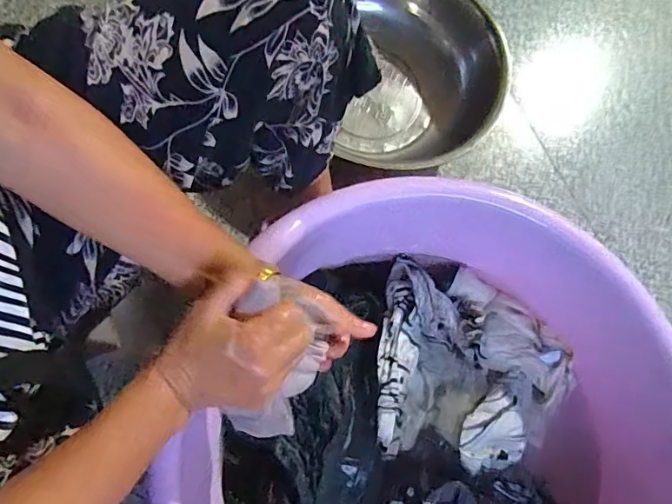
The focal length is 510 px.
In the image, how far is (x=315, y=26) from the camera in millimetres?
369

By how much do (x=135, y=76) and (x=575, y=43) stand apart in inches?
34.53

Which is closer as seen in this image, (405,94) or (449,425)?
(449,425)

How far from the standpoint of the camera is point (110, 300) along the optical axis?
45.1cm

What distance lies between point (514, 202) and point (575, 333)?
0.21 m

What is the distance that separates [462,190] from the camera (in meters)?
0.58

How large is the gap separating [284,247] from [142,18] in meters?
0.27

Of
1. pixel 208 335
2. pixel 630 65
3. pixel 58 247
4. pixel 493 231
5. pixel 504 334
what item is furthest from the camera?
pixel 630 65

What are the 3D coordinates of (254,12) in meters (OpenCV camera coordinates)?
(-0.057, -0.167, 0.352)

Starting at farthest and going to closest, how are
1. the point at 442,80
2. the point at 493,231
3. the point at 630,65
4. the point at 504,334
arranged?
the point at 630,65
the point at 442,80
the point at 504,334
the point at 493,231

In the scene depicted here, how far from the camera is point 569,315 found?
648 millimetres

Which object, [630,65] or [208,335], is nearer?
[208,335]

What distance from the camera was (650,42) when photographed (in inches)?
38.36

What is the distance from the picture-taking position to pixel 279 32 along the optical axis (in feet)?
1.18

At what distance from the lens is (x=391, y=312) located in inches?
25.77

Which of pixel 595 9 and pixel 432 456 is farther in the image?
pixel 595 9

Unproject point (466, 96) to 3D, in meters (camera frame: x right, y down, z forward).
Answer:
(0.210, -0.250, 0.814)

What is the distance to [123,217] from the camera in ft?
1.21

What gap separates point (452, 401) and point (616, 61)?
0.73 metres

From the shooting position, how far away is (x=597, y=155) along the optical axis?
878 millimetres

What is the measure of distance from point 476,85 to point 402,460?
0.57 m

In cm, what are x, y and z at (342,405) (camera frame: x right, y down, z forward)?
(0.8, 18.5, 60.7)

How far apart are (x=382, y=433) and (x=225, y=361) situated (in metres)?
0.33
